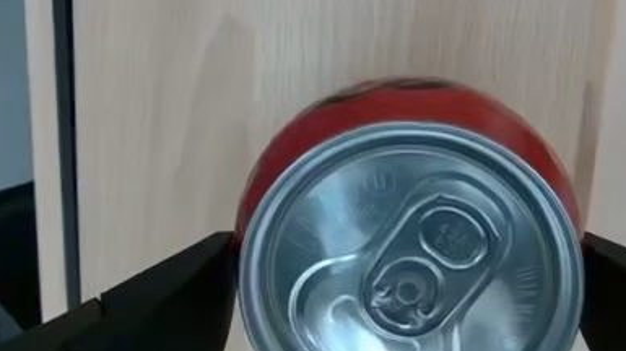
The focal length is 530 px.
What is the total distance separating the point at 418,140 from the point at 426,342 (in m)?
0.032

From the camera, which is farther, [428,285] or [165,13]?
[165,13]

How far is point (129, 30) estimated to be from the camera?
0.202m

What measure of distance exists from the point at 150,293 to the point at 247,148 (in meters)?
0.127

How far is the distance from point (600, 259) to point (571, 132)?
0.358ft

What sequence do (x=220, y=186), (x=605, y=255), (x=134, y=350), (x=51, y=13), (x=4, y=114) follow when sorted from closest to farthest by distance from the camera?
(x=134, y=350), (x=605, y=255), (x=220, y=186), (x=51, y=13), (x=4, y=114)

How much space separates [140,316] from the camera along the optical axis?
0.071 meters

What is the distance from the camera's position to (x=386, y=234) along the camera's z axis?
8.3cm

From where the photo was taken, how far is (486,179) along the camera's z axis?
79 millimetres

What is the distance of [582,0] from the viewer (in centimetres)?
17.6

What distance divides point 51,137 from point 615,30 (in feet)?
0.841

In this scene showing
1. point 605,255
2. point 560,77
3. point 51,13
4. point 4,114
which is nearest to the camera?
point 605,255

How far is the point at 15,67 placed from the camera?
1.152m

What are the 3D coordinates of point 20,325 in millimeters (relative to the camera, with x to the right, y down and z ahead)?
(-321, 165, 605)

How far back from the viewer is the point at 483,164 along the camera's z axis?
79 millimetres

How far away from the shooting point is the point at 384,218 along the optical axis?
0.270ft

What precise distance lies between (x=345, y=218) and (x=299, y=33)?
12.5cm

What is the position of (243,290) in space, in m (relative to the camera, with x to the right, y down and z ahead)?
(-0.011, 0.019, 0.089)

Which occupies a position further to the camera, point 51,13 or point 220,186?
point 51,13

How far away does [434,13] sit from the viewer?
185 mm

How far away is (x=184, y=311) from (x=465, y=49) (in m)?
0.144

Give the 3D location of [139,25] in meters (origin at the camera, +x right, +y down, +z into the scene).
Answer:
(-0.065, -0.056, 0.201)
